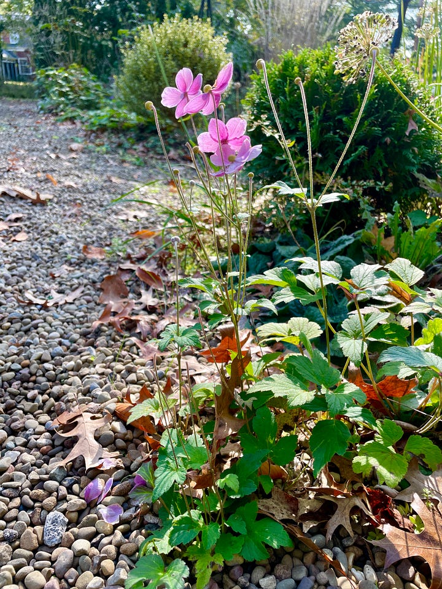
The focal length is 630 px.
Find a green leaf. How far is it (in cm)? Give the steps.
Pixel: (283, 389)
Edge pixels: (255, 383), (312, 397)
Span in the image = sqrt((312 - 255)**2 + (397 - 383)**2) = 59 px
Actual span ~ 6.9 cm
Distance from the camera = focal length * actual span / span in the image = 630 * 6.9 / 59 = 73.7 cm
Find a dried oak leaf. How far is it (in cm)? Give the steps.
Pixel: (84, 436)
Edge pixels: (70, 411), (99, 466)
Span in the image = sqrt((99 - 70)**2 + (466 - 411)**2) = 62 px
Actual span ~ 9.2 cm
Distance from the camera = focal length * actual span / span in the image = 630 * 9.2 / 62 = 93.5 cm
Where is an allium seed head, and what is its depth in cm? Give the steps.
Pixel: (362, 43)
Edge pixels: (340, 73), (382, 14)
Span in the image = sqrt((382 - 340)**2 + (73 - 14)**2) = 72 px
Actual span ~ 10.8 cm
Distance from the camera = focal length * actual span / span in the image = 630 * 10.8 / 72 = 94.5 cm
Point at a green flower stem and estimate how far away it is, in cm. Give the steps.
Pixel: (355, 124)
Edge pixels: (318, 199), (376, 49)
Span in the image = sqrt((376 - 318)**2 + (199 - 49)**2) = 161 px
Actual span ~ 17.7 cm
Distance from the camera = focal length * actual span / span in the image = 630 * 17.7 / 161 = 69.3 cm
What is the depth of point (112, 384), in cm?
103.7
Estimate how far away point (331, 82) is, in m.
1.36
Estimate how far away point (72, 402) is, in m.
1.00
